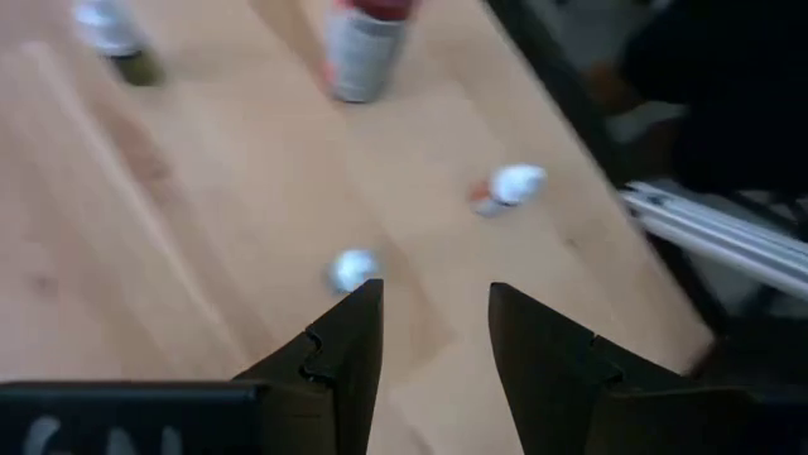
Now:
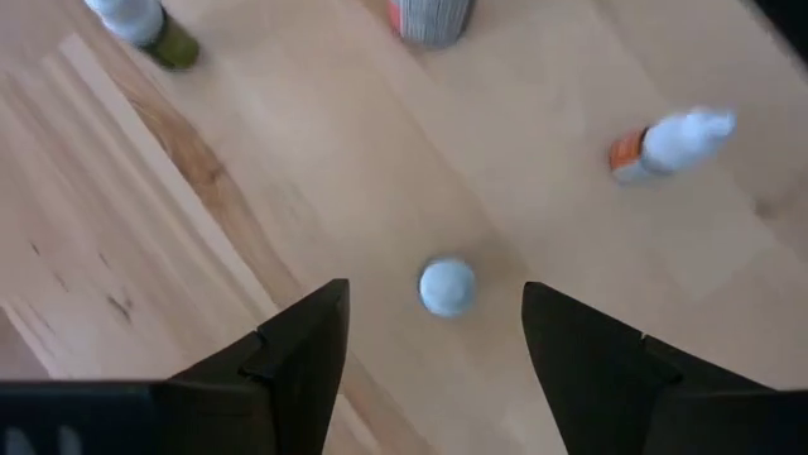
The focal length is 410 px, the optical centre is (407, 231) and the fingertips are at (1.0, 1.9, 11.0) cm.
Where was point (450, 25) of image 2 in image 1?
[370, 88]
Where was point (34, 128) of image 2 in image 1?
out of view
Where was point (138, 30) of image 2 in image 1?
[126, 50]
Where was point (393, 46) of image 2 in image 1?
[323, 97]
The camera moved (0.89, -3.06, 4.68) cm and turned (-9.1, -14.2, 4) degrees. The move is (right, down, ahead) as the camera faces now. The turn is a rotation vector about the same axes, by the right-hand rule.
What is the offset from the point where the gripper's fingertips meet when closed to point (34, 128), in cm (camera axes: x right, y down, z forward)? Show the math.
Match in image 1: out of view, so can't triangulate
Depth by eye ≈ 17.2 cm
Right of the camera ≈ -15.8 cm
Down from the camera ≈ -4.4 cm
Offset = (right, down, depth) − fingertips = (-15.8, -4.4, 17.2) − (1.0, 1.9, 11.0) = (-16.8, -6.3, 6.2) cm
Between the fingers? no
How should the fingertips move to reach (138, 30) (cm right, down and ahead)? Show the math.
Match in image 1: (126, 50)
Lens distortion: small
Corrected for the turn = (126, 50) rotated by (9.1, 14.2, -4) degrees = (228, 13)
Parallax in x = 228 − 138 = 90 px
Pixels from centre = 228 − 407 = -179 px
Depth = (focal length × move right − pixels from centre × move ahead) / parallax = (410 × 0.89 − (-179) × 4.68) / 90 = (364.9 − (-837.72)) / 90 = 1202.62 / 90 = 13.4 cm
Right of the camera ≈ -9.0 cm
Down from the camera ≈ -6.6 cm
Offset = (right, down, depth) − fingertips = (-9.0, -6.6, 13.4) − (1.0, 1.9, 11.0) = (-10.0, -8.5, 2.4) cm
Between the fingers? no
